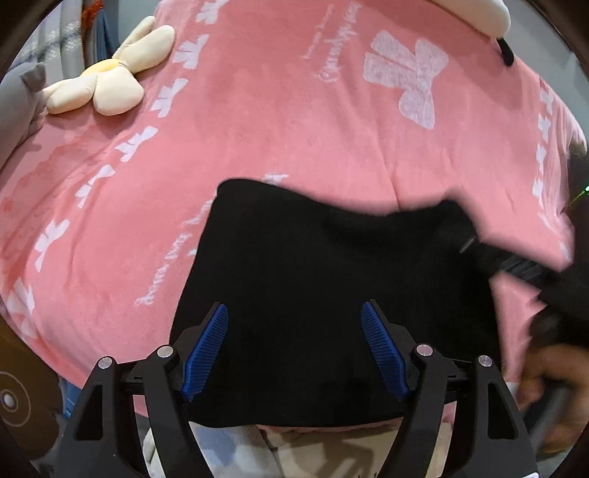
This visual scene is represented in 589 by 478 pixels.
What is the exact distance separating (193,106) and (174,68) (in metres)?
0.174

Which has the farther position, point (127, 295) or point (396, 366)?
point (127, 295)

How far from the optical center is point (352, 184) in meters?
0.365

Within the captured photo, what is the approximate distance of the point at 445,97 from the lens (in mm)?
396

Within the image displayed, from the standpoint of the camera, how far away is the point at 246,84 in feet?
1.324

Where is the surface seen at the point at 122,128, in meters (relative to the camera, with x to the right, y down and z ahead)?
(-0.456, -0.311, 0.408)

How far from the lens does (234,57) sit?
0.388 meters

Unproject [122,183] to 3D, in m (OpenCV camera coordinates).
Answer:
(-0.310, -0.113, 0.310)

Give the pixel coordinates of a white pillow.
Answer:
(478, 14)

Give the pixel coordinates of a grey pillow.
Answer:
(18, 103)

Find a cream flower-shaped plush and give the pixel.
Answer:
[110, 81]

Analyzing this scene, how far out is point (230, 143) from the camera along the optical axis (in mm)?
380

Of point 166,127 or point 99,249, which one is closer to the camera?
point 99,249

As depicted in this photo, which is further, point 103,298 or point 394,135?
point 394,135

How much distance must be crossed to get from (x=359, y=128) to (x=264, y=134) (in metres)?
0.202

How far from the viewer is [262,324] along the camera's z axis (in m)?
0.146

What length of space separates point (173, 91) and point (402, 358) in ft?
2.115

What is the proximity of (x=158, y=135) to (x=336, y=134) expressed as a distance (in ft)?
1.286

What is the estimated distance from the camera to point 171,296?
7.83 inches

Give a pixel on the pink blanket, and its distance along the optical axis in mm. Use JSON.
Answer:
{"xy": [257, 128], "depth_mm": 399}

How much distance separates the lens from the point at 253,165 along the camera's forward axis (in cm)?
34.4
